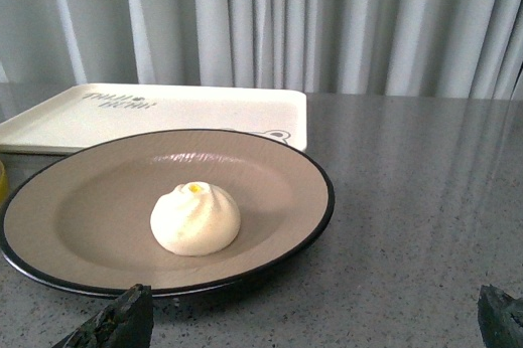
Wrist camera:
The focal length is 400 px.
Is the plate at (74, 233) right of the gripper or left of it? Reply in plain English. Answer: Left.
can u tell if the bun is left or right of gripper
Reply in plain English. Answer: That's left.
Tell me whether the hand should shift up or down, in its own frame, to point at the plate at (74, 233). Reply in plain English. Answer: Shift down.
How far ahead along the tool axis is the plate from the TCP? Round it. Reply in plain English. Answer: 0.15 m.
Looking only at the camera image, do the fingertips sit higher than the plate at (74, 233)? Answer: No.
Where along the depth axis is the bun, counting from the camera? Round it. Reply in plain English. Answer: 0.25 m.
